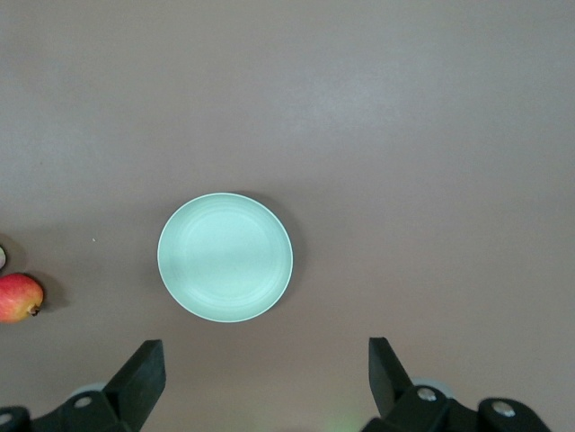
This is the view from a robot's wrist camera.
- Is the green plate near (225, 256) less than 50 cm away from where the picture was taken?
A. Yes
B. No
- B. No
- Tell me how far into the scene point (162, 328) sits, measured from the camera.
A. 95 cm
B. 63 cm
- B. 63 cm
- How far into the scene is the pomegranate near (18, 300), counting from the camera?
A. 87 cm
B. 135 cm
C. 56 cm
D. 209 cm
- C. 56 cm
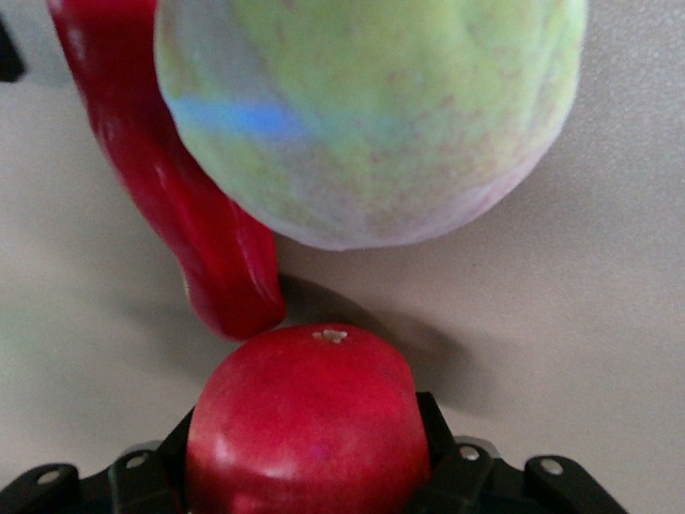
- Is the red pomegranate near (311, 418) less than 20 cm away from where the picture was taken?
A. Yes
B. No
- A. Yes
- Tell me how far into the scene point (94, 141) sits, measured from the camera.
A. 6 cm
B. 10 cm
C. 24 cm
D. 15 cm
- D. 15 cm
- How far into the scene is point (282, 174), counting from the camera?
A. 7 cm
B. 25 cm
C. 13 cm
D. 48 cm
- A. 7 cm
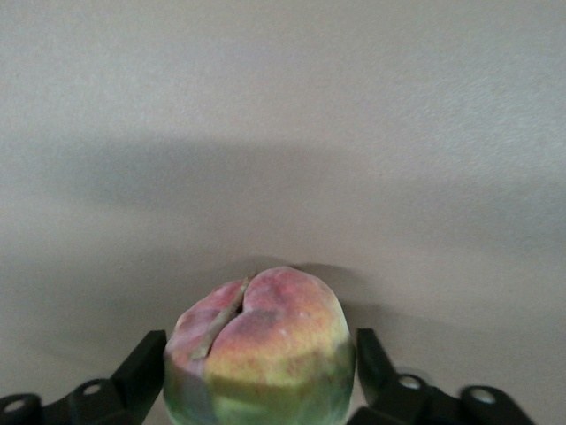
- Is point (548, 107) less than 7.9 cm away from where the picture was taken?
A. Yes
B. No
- B. No
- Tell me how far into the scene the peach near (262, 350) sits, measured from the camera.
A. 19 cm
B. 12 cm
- B. 12 cm
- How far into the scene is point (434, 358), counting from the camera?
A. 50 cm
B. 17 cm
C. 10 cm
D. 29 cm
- B. 17 cm
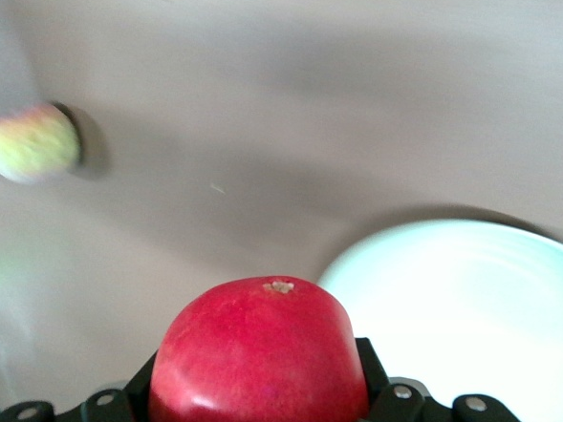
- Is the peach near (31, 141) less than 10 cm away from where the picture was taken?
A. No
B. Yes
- A. No
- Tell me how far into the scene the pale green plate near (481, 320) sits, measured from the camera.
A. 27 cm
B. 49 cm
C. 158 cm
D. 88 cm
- A. 27 cm
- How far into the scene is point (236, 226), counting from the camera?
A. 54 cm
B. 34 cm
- B. 34 cm
